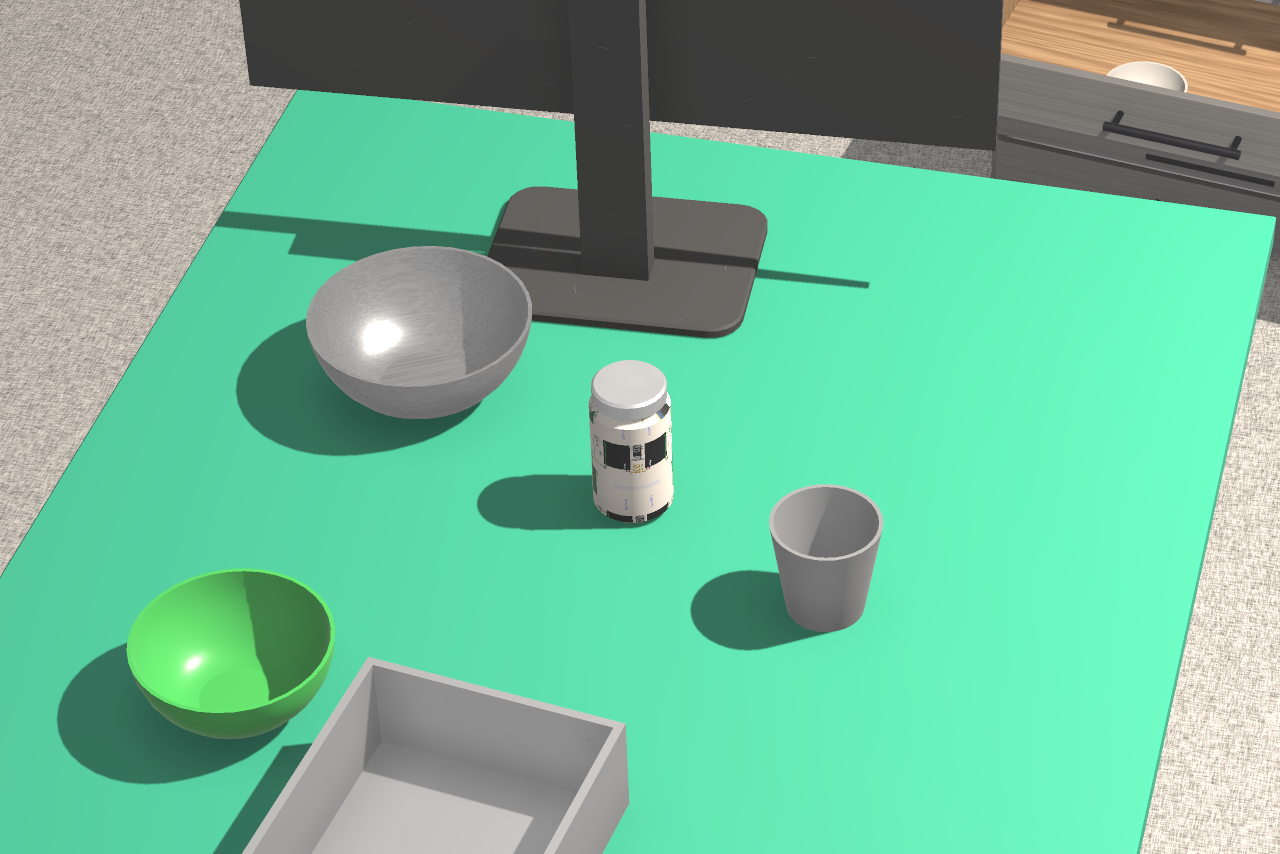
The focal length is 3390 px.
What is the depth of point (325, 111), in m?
2.951
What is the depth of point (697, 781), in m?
2.325
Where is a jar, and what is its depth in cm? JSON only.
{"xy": [631, 441], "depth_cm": 247.0}
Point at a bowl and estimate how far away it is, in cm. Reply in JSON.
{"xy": [420, 329], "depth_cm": 269.4}
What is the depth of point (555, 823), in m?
2.295
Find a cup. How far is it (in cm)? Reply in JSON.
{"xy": [825, 553], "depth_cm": 246.2}
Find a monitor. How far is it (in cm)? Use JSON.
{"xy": [634, 82], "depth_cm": 261.4}
